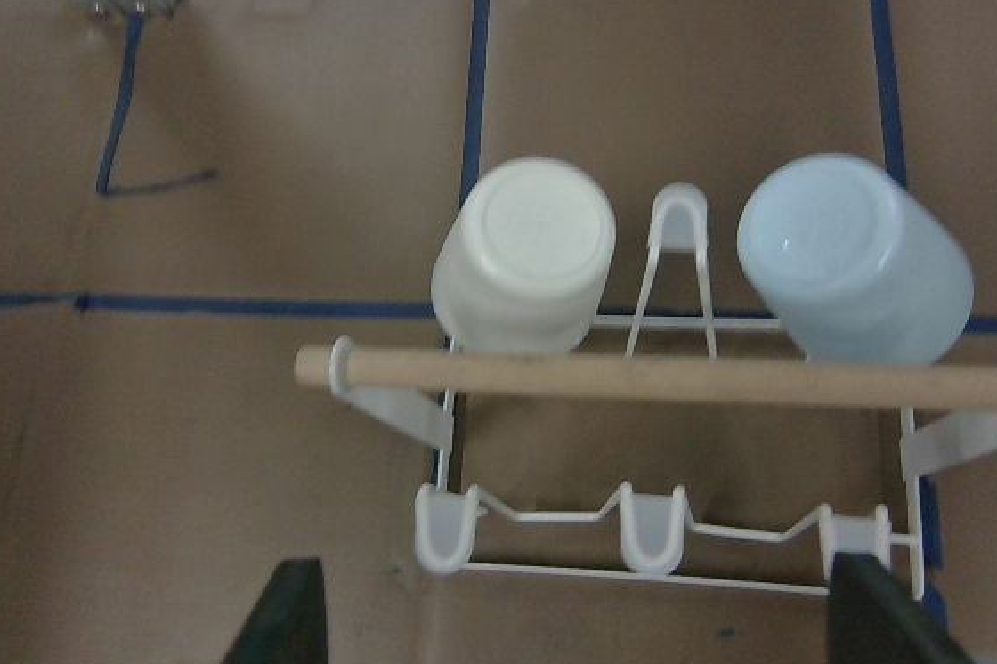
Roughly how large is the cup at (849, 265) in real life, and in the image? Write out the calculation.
Real size ≈ 9.3 cm
Opposite edges: (764, 180), (939, 355)
Apparent size = √((939 - 764)² + (355 - 180)²) = 247 px
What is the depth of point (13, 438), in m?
0.48
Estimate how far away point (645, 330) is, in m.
0.44
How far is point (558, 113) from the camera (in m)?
0.49
